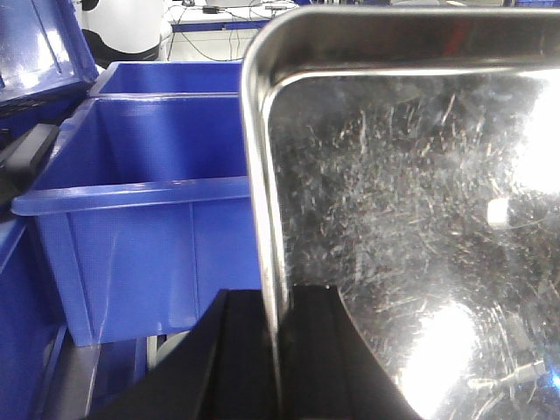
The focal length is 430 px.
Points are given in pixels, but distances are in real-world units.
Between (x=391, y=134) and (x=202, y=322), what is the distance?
0.109 m

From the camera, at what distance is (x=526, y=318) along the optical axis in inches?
7.00

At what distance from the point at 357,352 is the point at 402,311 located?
82 mm

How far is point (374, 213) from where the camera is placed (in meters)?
0.166

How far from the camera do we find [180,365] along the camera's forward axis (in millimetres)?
84

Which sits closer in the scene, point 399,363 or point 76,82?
point 399,363

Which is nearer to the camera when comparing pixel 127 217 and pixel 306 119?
pixel 306 119

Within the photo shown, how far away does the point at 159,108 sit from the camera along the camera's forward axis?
703 mm

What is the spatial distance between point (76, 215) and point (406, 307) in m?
0.299

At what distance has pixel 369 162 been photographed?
169mm

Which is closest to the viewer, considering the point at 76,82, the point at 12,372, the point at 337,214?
the point at 337,214

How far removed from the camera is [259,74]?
0.157 meters

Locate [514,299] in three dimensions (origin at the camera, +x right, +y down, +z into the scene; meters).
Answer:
(0.100, 0.045, 0.178)

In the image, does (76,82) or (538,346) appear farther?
(76,82)

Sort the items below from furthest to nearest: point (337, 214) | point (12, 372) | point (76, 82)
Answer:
point (76, 82) → point (12, 372) → point (337, 214)

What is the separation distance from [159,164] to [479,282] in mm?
638

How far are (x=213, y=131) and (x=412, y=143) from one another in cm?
59.1

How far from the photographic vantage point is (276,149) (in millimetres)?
166

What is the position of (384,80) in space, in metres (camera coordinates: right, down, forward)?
(0.047, -0.044, 0.176)

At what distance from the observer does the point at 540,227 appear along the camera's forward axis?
0.187 m

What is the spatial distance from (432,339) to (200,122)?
61.2 centimetres

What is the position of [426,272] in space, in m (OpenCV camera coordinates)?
(0.061, 0.032, 0.168)

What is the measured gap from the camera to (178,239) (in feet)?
1.326
